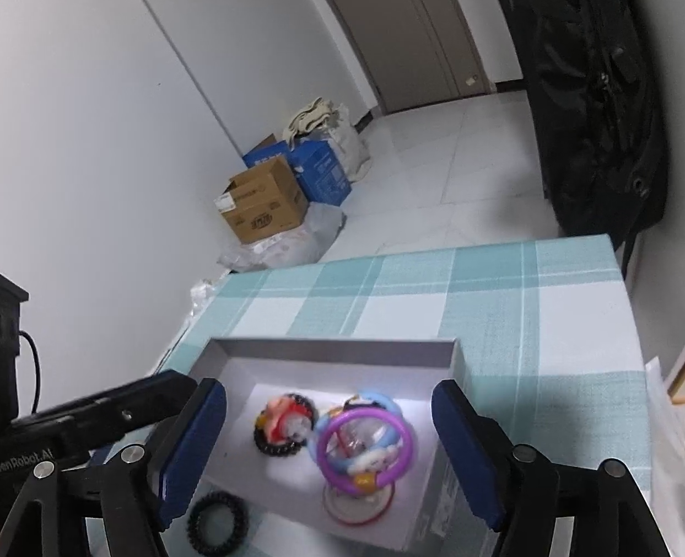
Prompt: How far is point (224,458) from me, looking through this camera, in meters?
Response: 0.222

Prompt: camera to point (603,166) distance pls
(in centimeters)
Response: 28.0

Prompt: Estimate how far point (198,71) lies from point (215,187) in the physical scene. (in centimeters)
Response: 52.6

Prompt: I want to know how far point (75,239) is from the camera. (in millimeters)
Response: 778

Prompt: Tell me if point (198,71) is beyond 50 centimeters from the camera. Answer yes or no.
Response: yes

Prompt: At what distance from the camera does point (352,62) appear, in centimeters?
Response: 211.1

